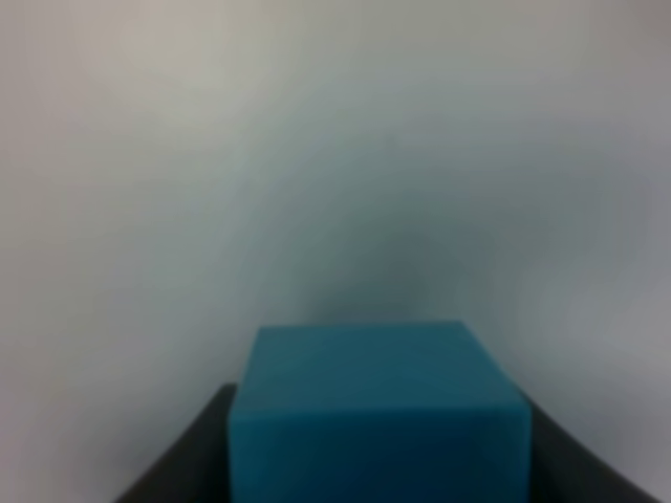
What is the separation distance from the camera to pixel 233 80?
6.46 inches

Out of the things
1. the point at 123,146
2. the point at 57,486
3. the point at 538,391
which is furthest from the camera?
the point at 538,391

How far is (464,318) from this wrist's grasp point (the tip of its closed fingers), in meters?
0.075

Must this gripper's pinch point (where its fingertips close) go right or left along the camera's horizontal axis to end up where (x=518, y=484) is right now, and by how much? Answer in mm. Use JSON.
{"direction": "right", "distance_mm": 26}

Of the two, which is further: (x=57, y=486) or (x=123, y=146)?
(x=123, y=146)

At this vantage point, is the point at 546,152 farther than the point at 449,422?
Yes

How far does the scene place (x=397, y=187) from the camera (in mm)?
175

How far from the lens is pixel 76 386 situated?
17.5 cm

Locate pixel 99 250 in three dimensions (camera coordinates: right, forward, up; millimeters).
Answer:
(-62, 168, 0)

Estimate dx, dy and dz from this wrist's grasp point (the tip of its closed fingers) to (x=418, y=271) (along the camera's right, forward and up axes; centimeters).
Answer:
(2.1, 6.1, 2.4)

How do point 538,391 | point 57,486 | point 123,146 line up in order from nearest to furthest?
point 57,486, point 123,146, point 538,391

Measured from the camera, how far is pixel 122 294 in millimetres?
171

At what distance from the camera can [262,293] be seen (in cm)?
17.7

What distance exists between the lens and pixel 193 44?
161 mm

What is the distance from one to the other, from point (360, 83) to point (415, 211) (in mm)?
38

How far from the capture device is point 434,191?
177mm

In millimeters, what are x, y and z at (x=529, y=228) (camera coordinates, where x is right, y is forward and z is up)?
(55, 183, 7)

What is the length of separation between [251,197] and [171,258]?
27mm

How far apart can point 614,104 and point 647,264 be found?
4.8cm

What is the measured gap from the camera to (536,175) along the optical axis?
0.180 metres

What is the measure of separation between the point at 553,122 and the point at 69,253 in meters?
0.134

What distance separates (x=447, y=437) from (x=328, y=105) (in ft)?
0.326

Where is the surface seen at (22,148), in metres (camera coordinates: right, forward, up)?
(-0.078, 0.160, 0.026)

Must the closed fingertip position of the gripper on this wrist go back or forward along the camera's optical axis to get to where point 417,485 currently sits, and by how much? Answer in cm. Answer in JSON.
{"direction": "back", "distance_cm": 2.2}

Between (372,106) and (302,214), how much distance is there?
34mm

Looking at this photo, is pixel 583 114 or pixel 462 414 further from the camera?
pixel 583 114

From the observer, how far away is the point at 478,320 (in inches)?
7.34
